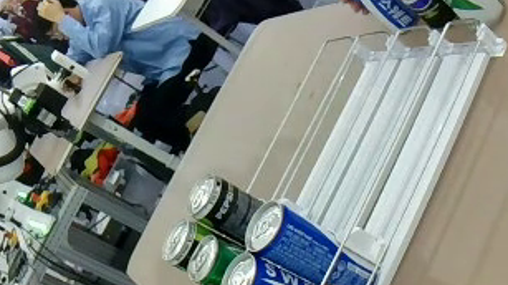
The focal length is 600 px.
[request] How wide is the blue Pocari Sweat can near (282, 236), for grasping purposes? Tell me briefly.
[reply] The real-world width of the blue Pocari Sweat can near (282, 236) is close to 4.6 cm.
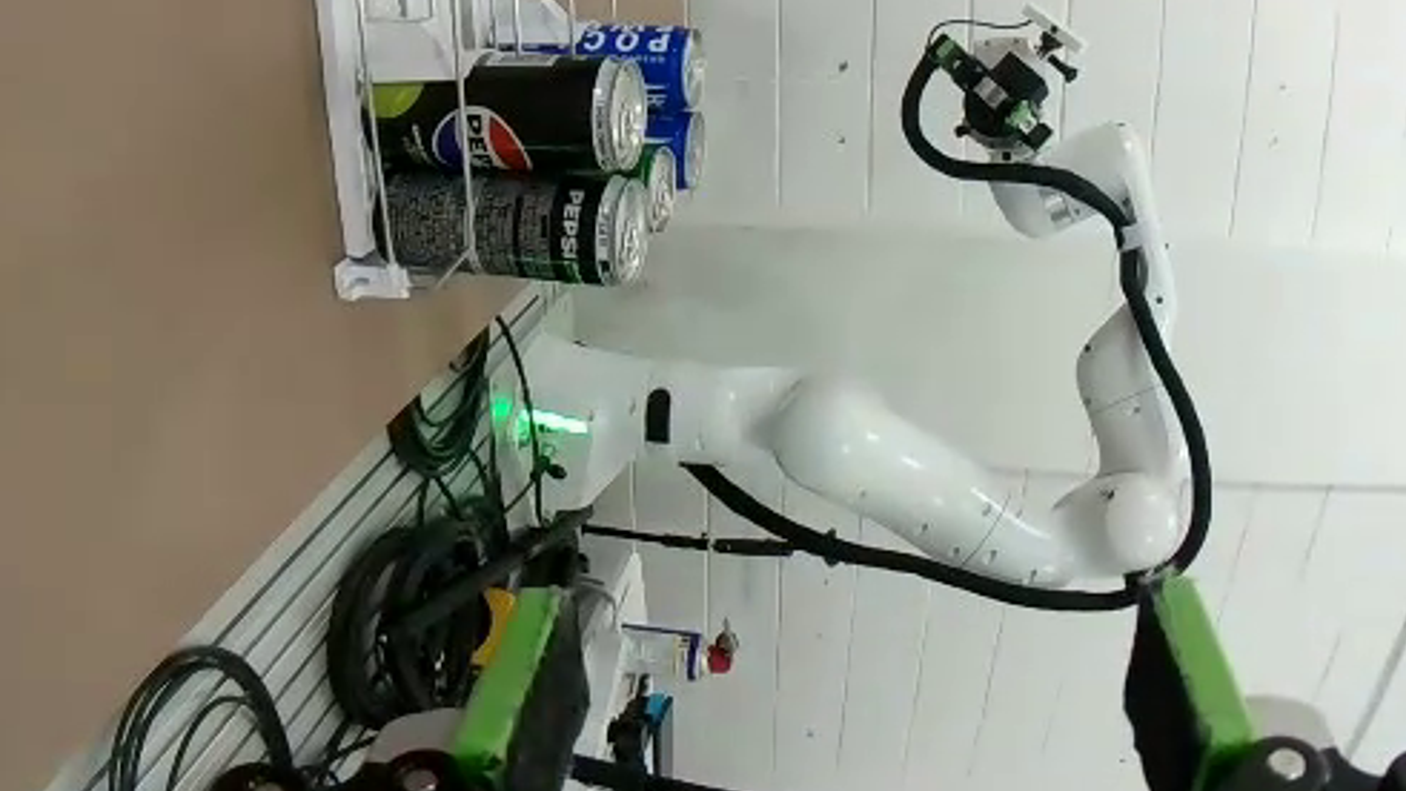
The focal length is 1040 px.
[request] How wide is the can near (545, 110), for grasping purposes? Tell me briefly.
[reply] The real-world width of the can near (545, 110) is close to 5.5 cm.
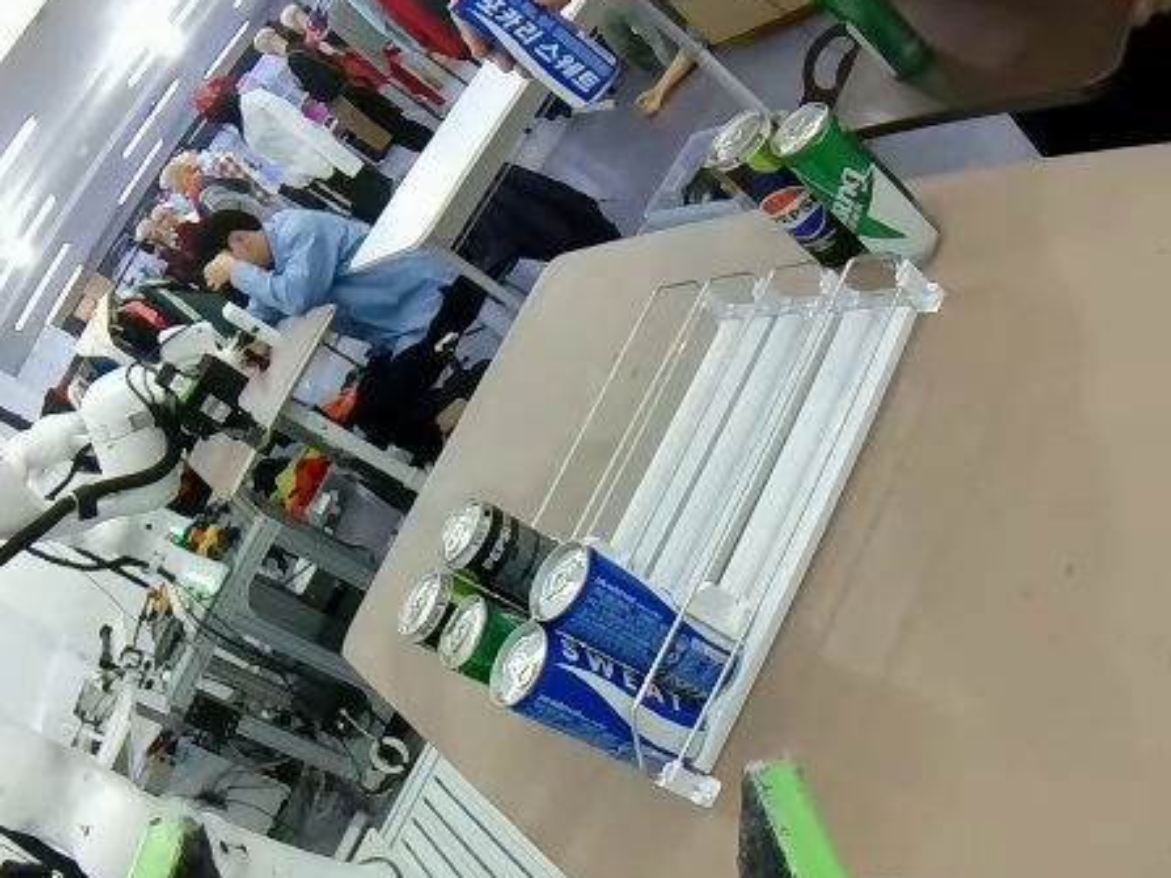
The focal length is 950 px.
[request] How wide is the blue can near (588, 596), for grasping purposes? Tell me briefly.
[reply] The real-world width of the blue can near (588, 596) is close to 4.6 cm.
